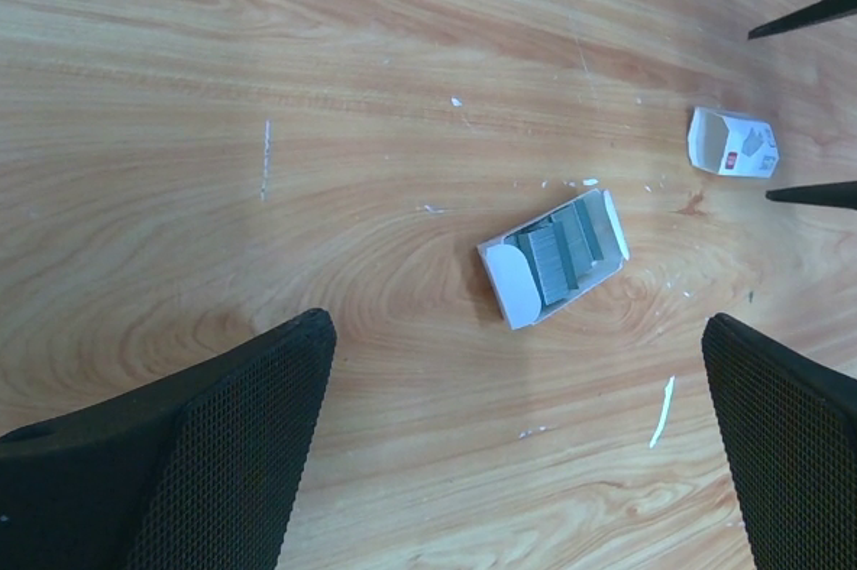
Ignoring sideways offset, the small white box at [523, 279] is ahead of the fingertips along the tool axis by 4.2 centimetres.
